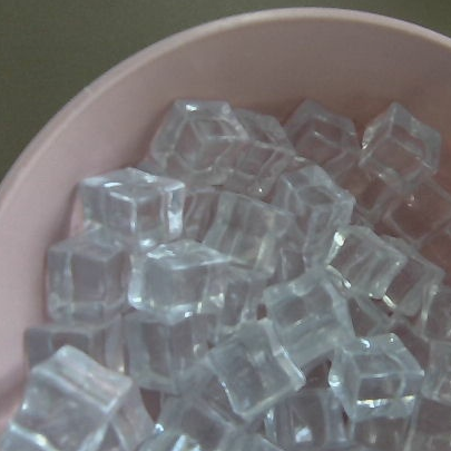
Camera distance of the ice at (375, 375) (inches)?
The depth of the ice at (375, 375) is 6.7 in.
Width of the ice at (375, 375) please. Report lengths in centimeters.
The breadth of the ice at (375, 375) is about 3.2 cm.
